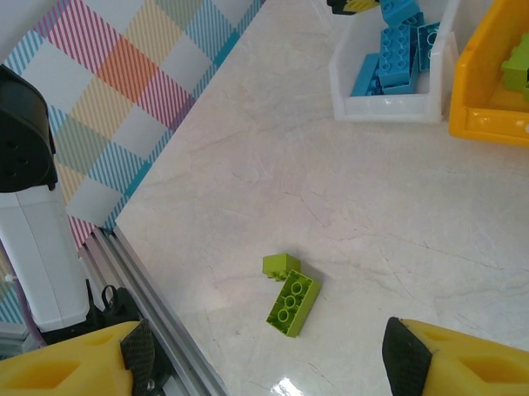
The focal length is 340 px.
Which is farther from the gripper's fingertips, the white bin at 460,16 or the green brick at 288,314?
the white bin
State whether the gripper appears to the left or right of the orange bin at 491,113 in the photo.
left
Ignoring horizontal offset, is the green brick at 288,314 down or up from the orange bin at 491,113 in the frame?
down
